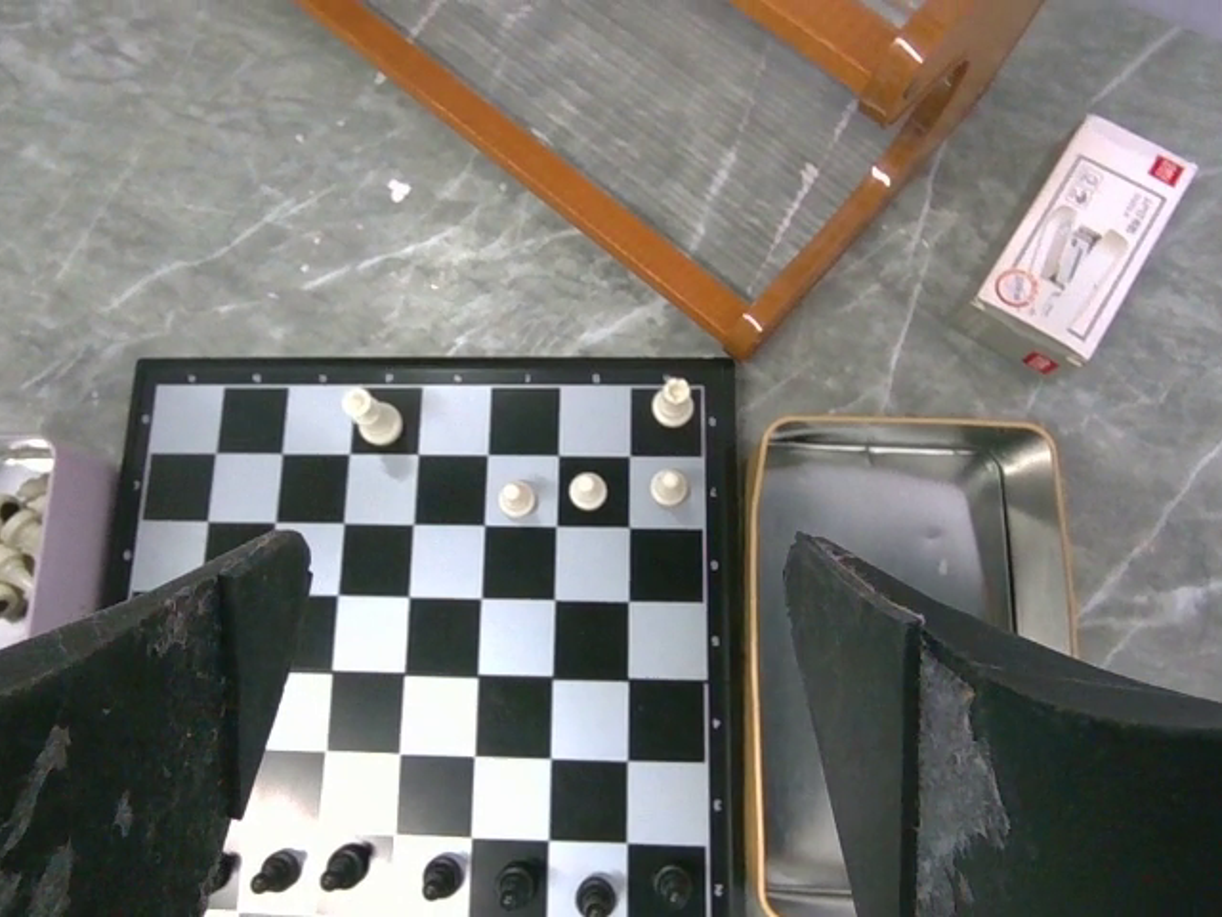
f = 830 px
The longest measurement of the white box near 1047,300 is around 11.4 centimetres.
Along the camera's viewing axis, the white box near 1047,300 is 35.3 centimetres out.
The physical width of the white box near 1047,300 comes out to 5.3 centimetres.
